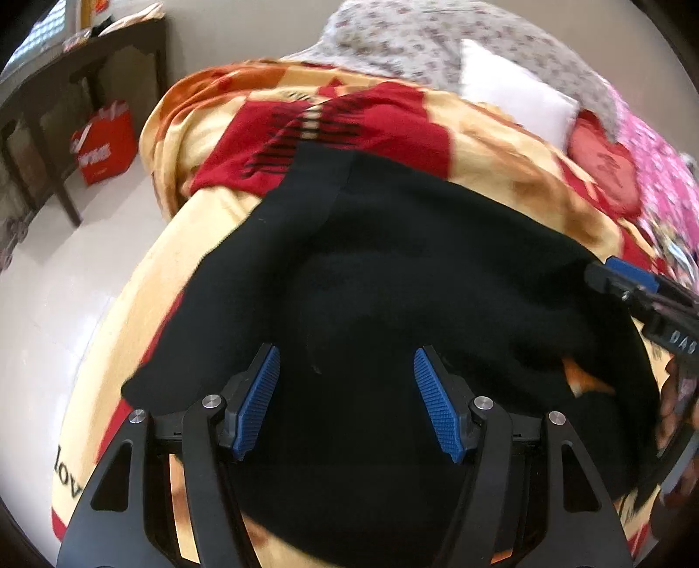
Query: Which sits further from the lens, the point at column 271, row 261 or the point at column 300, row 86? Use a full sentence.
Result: Ranking the point at column 300, row 86 and the point at column 271, row 261 by depth, the farther comes out as the point at column 300, row 86.
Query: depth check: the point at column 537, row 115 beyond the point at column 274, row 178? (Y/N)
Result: Y
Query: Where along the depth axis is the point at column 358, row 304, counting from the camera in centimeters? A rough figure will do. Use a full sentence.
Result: Along the camera's viewing axis, the point at column 358, row 304 is 15 cm out.
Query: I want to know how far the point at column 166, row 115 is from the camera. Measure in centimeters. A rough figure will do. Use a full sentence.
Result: The depth at the point at column 166, row 115 is 27 cm.
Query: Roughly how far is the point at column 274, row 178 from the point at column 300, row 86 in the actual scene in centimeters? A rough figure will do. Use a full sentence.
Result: The segment joining the point at column 274, row 178 and the point at column 300, row 86 has a length of 26 cm.
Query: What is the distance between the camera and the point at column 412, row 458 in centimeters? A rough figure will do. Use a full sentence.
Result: Along the camera's viewing axis, the point at column 412, row 458 is 11 cm out.
